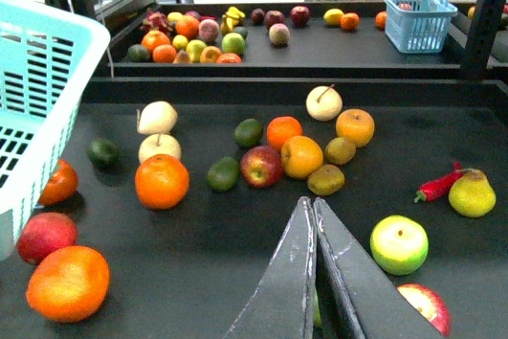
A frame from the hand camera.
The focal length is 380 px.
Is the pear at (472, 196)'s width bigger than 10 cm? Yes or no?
No.
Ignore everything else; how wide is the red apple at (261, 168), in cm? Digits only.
7.6
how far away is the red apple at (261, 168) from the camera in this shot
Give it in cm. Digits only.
71.0
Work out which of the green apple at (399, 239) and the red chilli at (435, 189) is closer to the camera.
green apple
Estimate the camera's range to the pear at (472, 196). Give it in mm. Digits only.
641
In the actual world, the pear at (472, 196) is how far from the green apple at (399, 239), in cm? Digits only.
18.3
